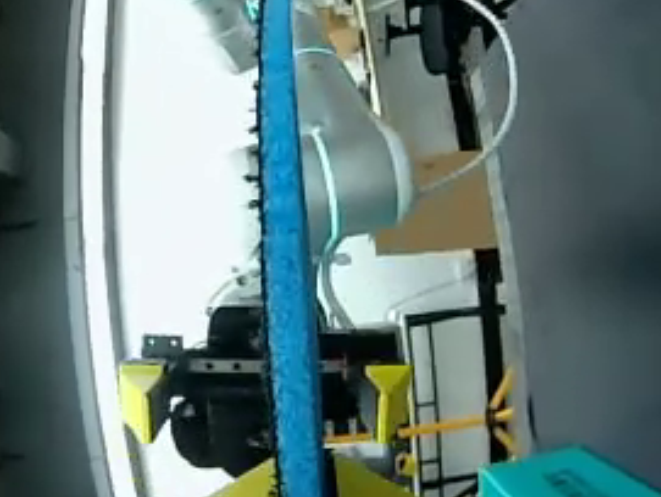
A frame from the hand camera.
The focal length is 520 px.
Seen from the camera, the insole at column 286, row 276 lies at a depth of 7 cm.
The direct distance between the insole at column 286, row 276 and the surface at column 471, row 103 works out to 332 cm.
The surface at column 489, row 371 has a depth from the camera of 319 cm.
